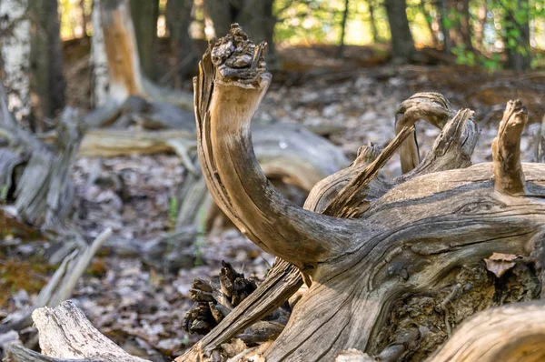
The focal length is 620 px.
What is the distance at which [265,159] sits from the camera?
710cm

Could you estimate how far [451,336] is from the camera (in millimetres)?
2236

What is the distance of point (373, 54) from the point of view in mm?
14930

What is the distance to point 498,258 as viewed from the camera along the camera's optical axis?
104 inches

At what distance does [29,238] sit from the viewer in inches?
257

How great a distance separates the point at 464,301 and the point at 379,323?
1.29 feet

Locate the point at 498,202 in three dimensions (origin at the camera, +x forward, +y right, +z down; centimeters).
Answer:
(271, 99, 9)

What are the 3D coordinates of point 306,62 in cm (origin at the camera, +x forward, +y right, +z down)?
(1448, 80, -279)

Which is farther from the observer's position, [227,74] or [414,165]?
[414,165]

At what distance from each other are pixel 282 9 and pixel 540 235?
10.7 meters

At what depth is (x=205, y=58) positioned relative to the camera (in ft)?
7.35

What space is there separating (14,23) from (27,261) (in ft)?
14.7

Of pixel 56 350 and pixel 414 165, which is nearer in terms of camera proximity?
pixel 56 350

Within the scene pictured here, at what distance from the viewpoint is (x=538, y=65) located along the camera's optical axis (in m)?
13.0

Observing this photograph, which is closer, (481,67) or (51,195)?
(51,195)

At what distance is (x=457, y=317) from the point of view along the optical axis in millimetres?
2670

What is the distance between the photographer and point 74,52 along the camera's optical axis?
16.1m

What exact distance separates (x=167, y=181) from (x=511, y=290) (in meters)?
6.89

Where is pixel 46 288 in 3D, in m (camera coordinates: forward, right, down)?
(4.45, -1.63, 0.78)

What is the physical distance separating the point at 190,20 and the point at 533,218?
12.1 meters

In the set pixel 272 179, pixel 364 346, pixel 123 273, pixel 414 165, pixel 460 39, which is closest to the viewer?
pixel 364 346

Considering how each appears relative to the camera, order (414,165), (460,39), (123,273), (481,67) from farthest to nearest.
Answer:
(460,39)
(481,67)
(123,273)
(414,165)

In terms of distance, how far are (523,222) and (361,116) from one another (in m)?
7.76
